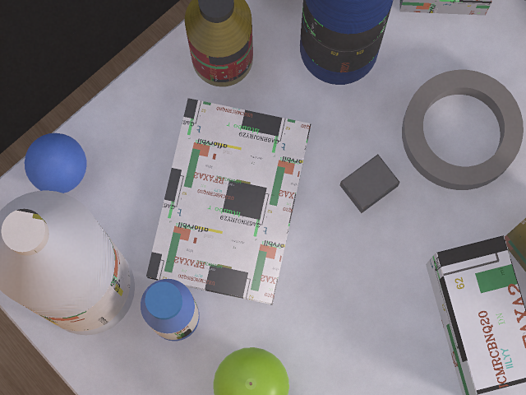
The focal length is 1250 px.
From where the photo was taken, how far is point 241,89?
1.196 metres

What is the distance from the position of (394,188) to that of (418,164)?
0.031 metres

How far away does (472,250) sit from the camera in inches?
42.94

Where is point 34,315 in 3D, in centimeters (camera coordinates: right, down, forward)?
(-21.1, 10.9, 115.5)

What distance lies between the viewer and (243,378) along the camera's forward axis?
1.082 metres

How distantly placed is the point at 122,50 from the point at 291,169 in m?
0.958

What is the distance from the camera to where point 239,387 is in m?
1.081

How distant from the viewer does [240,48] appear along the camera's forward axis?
1106mm

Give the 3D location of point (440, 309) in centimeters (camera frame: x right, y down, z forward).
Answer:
(16.2, 10.2, 114.4)

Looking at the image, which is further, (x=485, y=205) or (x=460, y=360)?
(x=485, y=205)

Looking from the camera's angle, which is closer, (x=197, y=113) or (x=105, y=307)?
(x=105, y=307)

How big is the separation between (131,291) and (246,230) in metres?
0.119

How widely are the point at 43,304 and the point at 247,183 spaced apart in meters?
0.301

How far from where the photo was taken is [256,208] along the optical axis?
1.161 m

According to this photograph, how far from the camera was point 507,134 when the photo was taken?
1162 mm

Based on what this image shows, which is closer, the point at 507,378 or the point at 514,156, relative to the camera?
the point at 507,378

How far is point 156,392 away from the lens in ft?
3.742

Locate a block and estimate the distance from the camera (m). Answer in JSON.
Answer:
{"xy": [369, 183], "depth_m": 1.156}
